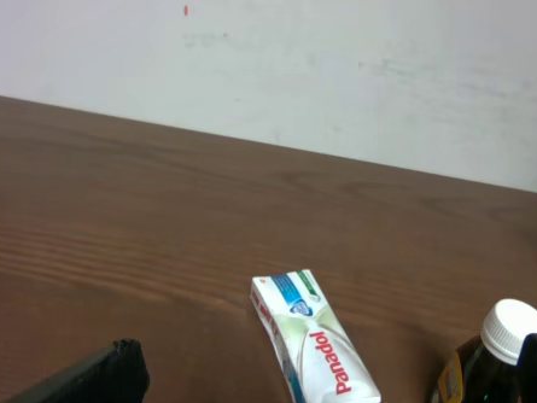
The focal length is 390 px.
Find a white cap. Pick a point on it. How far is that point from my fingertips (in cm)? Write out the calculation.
Where the fingertips would meet: pixel (320, 357), depth ≈ 9.5 cm
White cap: pixel (514, 320), depth ≈ 20.6 cm
Ahead = object depth - fingertip depth = 20.6 - 9.5 = 11.1 cm
Right of the fingertips ≈ 10.2 cm
Down from the fingertips ≈ 2.0 cm
Distance = √(ahead² + right² + down²) = √(11.1² + 10.2² + 2.0²) = 15.2 cm
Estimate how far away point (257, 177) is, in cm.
52.1
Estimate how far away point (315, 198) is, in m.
0.504
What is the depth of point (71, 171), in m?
0.457
